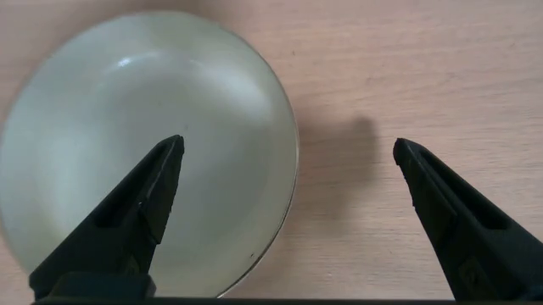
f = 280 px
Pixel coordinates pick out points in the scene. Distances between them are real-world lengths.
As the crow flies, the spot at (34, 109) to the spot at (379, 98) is 21.1 cm.
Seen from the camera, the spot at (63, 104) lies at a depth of 16.9 cm.
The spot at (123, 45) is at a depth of 16.4 cm.
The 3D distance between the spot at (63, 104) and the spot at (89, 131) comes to 2.2 cm.
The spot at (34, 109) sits 16.3 cm from the camera.
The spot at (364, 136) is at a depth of 17.2 cm.
